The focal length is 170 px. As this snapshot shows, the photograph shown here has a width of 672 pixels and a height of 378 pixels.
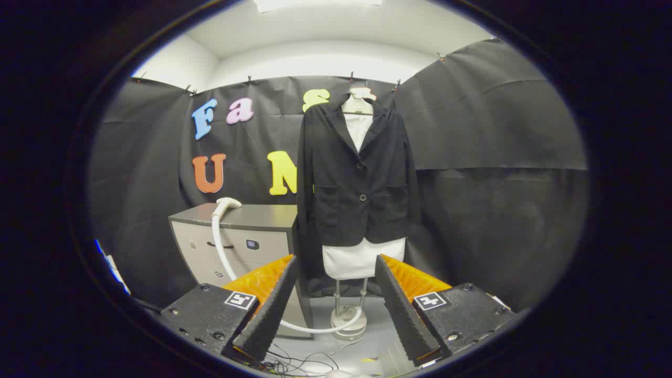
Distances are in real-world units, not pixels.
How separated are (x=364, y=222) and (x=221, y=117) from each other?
120.3cm

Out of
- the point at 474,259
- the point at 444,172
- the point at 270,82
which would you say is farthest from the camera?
the point at 270,82

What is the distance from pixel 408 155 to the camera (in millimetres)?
616

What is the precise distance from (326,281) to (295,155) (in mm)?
1052

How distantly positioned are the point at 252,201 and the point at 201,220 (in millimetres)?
585

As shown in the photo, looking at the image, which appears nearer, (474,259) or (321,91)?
(474,259)

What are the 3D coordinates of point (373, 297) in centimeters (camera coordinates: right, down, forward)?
(25.4, 94.2, 103.8)

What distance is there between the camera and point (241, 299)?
61 mm

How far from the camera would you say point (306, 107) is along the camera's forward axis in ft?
3.182

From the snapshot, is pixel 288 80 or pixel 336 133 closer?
pixel 336 133

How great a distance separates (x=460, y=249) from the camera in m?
0.619

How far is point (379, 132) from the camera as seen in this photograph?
0.572m

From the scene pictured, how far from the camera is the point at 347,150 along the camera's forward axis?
560 millimetres

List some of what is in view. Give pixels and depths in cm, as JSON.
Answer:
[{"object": "grey cabinet", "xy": [262, 216], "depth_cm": 53.3}, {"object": "white mannequin torso", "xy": [363, 260], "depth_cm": 56.7}, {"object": "black blazer", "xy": [357, 179], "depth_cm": 57.3}]

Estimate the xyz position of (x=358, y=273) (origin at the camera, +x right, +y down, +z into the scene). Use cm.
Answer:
(6.8, 36.6, 58.3)

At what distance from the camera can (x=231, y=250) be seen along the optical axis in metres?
0.432

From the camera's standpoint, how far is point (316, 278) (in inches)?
41.96

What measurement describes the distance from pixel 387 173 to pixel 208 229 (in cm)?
65.7
